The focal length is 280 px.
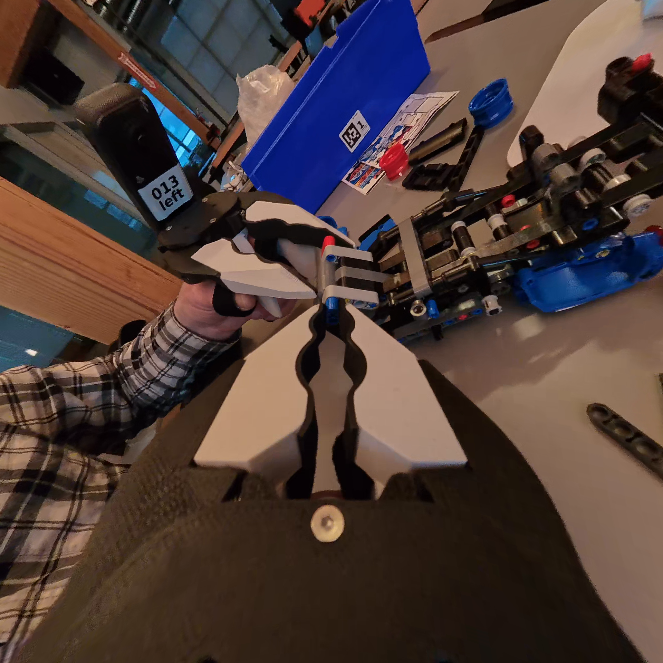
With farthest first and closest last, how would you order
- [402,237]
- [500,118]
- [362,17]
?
1. [362,17]
2. [500,118]
3. [402,237]

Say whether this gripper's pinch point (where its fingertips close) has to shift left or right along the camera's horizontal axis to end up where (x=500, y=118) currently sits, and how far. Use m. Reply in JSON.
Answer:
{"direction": "right", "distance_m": 0.145}

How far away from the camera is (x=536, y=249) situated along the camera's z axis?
12.3 centimetres

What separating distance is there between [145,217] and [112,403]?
272 millimetres

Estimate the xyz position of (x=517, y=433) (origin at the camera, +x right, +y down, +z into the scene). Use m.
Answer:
(0.089, 0.049, 0.133)

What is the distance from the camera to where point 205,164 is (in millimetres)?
4796

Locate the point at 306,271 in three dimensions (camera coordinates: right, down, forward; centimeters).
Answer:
(-2.0, -4.8, 22.4)

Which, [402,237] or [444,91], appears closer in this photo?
[402,237]

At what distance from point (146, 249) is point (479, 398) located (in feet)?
15.75

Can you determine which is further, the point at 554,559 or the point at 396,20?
the point at 396,20

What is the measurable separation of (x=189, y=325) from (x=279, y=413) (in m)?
0.25

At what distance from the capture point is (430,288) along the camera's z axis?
0.14 meters

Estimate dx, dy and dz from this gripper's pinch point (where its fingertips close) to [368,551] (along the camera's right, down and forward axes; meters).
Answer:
(0.006, 0.051, -0.106)

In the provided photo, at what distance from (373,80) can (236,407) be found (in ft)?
1.50

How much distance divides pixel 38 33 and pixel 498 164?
615.9cm

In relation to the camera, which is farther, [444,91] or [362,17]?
[362,17]

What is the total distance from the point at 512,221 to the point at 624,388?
0.280ft

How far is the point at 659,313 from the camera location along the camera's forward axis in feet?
0.39

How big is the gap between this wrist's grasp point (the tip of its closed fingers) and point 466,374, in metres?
0.09

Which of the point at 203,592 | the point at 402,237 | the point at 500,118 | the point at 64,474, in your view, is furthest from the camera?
the point at 64,474

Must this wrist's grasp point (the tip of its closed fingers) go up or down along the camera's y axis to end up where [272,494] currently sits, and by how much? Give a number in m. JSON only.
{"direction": "down", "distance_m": 0.048}

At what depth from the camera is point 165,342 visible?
31.8 cm

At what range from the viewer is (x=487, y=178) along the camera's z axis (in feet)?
0.73

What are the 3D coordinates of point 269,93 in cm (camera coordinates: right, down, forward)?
(-16.5, -63.7, 74.4)

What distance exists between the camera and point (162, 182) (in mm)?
211

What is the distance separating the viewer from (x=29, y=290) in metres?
0.56

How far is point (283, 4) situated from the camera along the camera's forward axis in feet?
14.27
